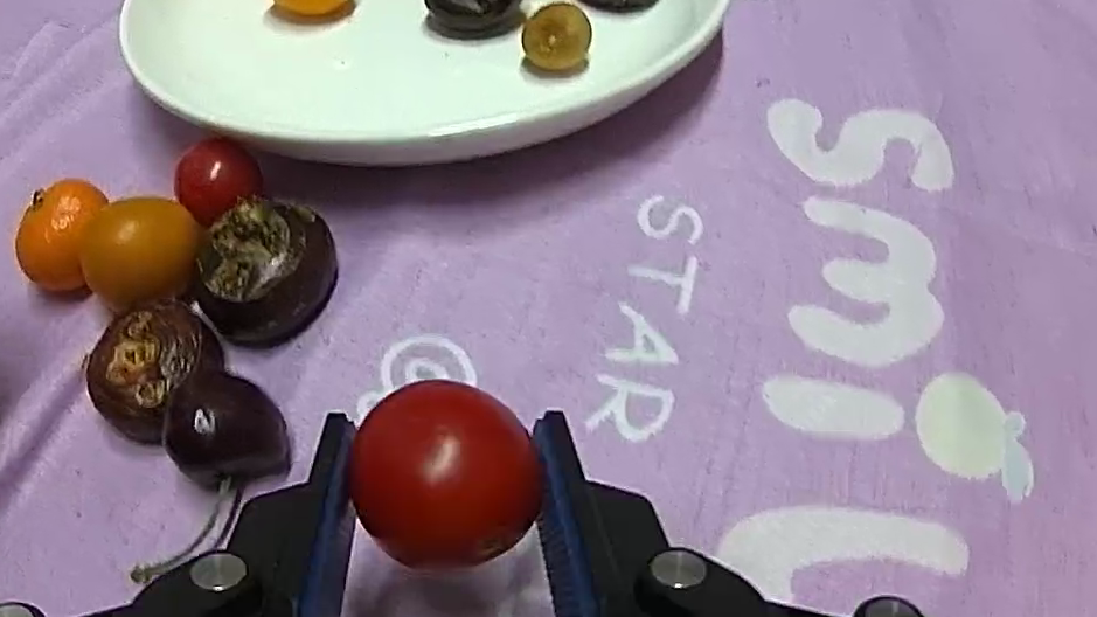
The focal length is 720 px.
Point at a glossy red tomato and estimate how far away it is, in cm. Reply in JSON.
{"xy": [446, 473], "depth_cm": 10.2}
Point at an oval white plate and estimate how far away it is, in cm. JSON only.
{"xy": [345, 99], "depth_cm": 25.7}
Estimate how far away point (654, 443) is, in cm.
16.9
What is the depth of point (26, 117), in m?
0.273
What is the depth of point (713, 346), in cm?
18.5
